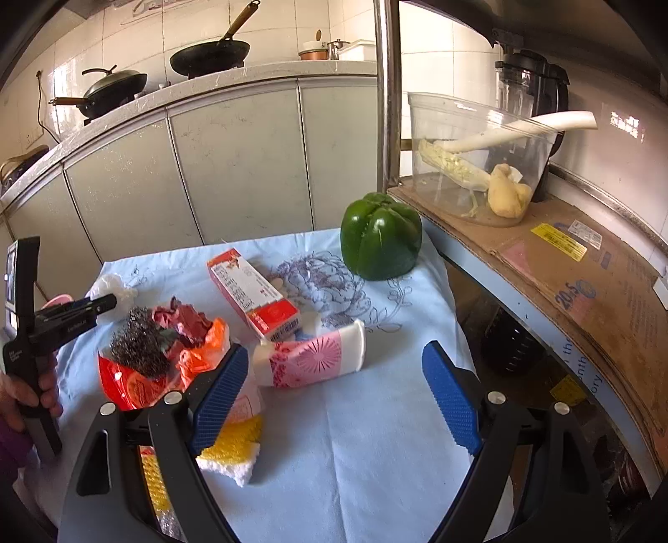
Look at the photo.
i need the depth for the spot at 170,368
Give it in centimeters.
around 16.4 cm
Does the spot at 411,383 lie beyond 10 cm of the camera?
yep
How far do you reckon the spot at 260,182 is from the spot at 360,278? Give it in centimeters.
around 62.1 cm
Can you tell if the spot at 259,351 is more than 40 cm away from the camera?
nope
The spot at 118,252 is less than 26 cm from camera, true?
nope
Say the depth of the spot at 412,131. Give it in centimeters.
around 32.8 cm
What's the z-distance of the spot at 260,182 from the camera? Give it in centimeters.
around 76.2 cm
